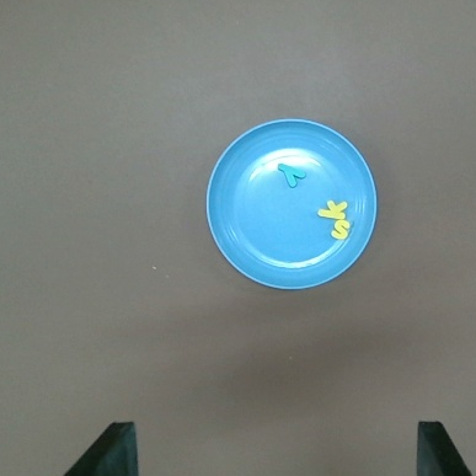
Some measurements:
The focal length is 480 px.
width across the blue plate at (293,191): 19.7 centimeters
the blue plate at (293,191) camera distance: 57.1 centimeters
